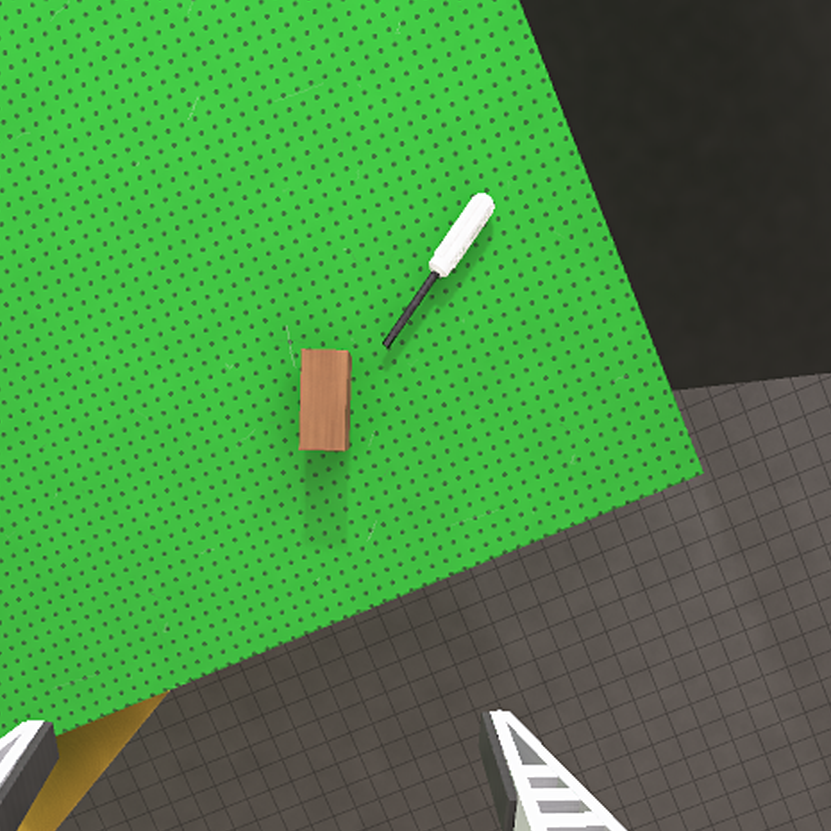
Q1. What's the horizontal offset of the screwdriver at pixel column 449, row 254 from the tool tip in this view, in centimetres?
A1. 9.6 right

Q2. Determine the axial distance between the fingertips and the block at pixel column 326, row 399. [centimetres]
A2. 29.2

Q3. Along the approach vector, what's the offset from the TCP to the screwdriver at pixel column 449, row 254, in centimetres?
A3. 33.9

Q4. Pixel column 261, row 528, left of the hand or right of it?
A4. left

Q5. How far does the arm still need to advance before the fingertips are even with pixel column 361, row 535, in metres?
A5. 0.308

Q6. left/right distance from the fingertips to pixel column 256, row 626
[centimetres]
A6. 5.5 left

